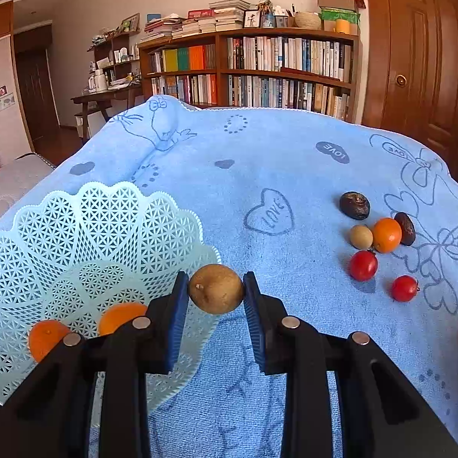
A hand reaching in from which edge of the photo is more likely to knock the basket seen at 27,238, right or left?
left
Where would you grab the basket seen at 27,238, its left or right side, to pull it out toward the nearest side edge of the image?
left
